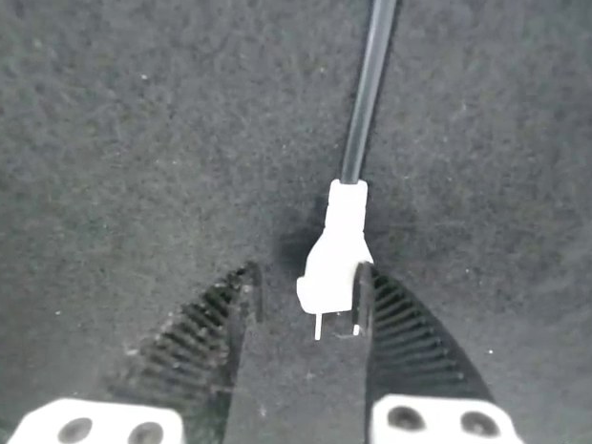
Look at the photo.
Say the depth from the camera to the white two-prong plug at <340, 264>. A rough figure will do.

13cm.

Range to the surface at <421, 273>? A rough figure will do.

13cm.

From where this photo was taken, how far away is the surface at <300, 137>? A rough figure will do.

11cm.

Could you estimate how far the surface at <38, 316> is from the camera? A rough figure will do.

15cm.

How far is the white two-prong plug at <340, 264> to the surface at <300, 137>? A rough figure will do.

4cm.

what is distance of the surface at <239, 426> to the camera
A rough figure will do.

18cm.

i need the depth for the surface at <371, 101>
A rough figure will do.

10cm.

